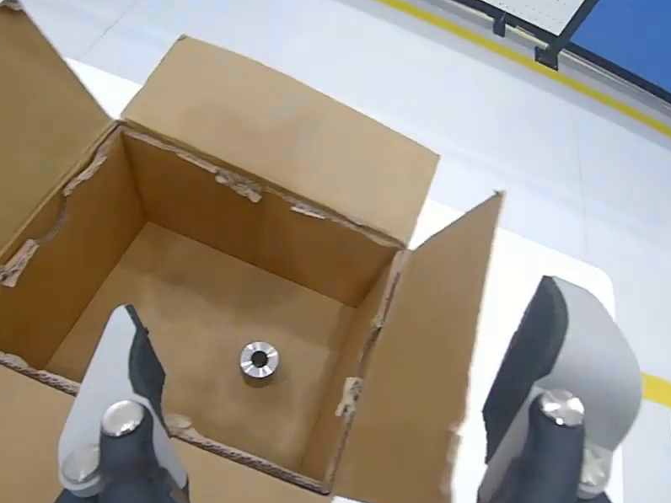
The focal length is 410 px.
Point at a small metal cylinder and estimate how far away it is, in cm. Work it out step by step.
Pixel: (258, 359)
Opposite edges: (259, 341), (259, 384)
Size in the image = 384 - 341 = 43 px
Actual size ~ 4.5 cm
Depth = focal length * actual size / size in the image = 410 * 4.5 / 43 = 42.9 cm
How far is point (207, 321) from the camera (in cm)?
47.2
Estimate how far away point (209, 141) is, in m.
0.386
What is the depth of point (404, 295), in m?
0.358
